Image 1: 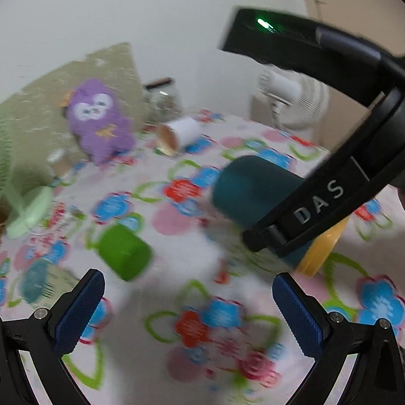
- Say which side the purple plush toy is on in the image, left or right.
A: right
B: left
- B: left
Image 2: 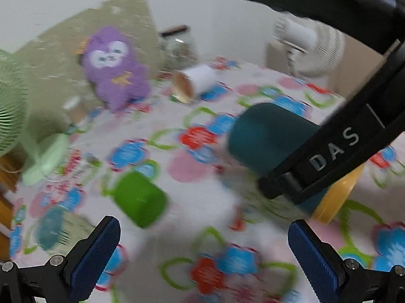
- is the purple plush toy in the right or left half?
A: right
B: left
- B: left
